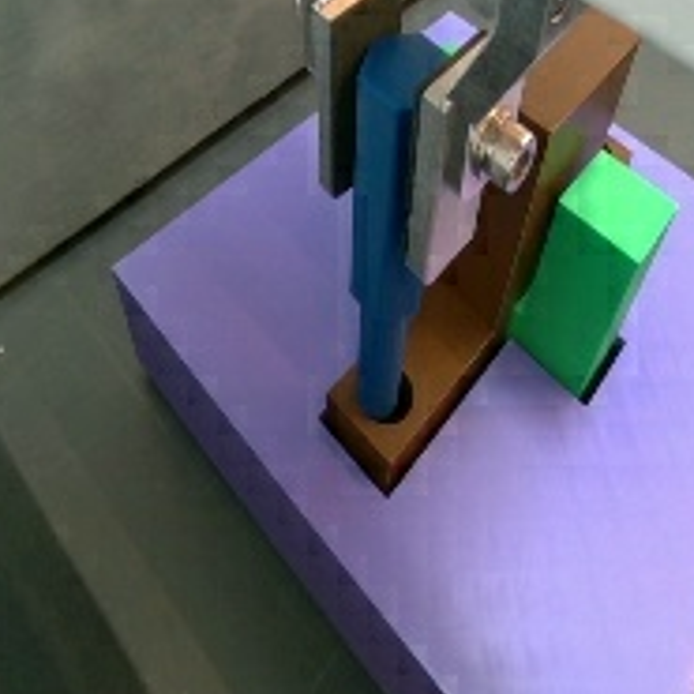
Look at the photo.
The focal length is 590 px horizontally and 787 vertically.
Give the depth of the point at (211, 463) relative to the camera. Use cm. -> 26.3 cm or so.
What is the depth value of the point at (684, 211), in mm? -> Roughly 274 mm.
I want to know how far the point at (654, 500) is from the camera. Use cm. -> It's about 20.4 cm away.
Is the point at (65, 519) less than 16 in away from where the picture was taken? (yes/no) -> yes
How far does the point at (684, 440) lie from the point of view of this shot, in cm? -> Approximately 21.5 cm.
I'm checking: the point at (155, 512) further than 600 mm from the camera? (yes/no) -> no
